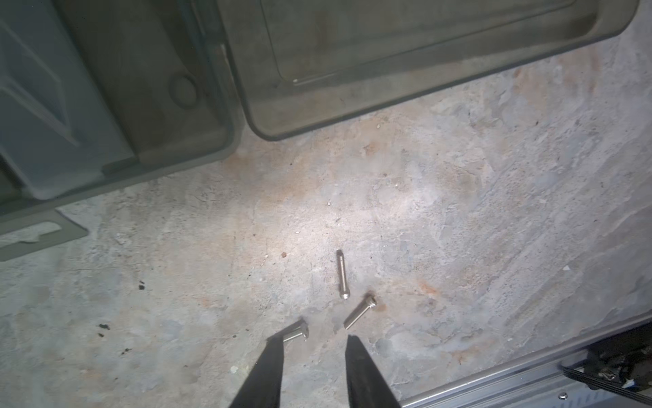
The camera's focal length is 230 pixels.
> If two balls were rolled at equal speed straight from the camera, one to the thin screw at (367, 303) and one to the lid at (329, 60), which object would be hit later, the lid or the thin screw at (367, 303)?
the thin screw
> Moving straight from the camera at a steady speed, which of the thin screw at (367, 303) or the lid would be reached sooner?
the lid
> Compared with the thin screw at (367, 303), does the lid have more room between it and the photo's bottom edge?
yes
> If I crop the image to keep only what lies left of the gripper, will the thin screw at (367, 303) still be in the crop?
no
